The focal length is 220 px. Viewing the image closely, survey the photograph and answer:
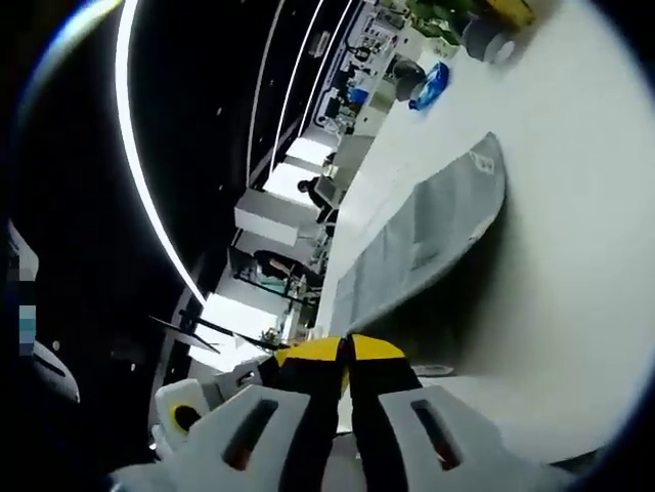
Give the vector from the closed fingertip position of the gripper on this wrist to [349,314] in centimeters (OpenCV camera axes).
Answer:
(1.5, 14.9, 43.0)

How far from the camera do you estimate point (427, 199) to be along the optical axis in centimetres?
36.4

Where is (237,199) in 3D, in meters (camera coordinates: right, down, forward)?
(-2.389, -0.910, 4.625)

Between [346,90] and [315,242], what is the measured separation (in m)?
4.35

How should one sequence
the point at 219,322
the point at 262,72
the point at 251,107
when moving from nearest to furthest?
the point at 262,72 < the point at 251,107 < the point at 219,322

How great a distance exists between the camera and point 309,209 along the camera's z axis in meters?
4.95

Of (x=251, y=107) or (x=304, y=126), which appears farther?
(x=304, y=126)

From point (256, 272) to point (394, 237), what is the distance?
1937 millimetres

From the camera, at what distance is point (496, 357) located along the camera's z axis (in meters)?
0.13

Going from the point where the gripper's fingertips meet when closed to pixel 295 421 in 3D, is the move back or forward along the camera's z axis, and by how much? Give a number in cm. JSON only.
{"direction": "back", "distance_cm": 8.5}

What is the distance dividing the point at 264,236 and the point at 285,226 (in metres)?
0.76

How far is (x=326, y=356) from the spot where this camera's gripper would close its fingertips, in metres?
0.05

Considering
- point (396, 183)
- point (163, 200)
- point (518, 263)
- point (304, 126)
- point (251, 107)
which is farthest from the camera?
point (304, 126)

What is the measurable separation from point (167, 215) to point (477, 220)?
11.092 feet

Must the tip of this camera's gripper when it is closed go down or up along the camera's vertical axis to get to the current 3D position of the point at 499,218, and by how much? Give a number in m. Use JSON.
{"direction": "up", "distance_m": 0.076}

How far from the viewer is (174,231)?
2.64 metres

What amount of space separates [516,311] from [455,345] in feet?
0.27

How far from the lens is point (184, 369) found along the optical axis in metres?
3.08

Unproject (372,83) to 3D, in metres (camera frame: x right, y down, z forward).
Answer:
(0.487, -2.336, 2.638)

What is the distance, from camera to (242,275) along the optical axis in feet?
6.95

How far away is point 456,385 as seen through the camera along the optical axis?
0.523 ft

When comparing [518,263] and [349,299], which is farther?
[349,299]

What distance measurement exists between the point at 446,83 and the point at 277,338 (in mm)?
3447

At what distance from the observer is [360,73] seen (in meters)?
2.59

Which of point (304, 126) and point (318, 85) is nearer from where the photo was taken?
point (318, 85)

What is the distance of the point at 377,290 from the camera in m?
0.45

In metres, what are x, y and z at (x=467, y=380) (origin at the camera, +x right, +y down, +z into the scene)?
(0.126, 0.141, 0.151)
